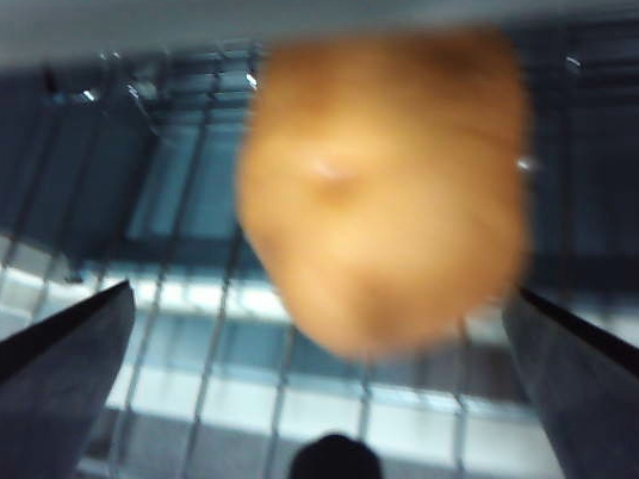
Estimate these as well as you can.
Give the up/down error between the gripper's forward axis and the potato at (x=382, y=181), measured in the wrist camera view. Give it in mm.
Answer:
up: 40 mm
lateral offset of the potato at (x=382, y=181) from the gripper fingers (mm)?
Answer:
right: 9 mm
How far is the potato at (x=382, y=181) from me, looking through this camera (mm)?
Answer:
94 mm
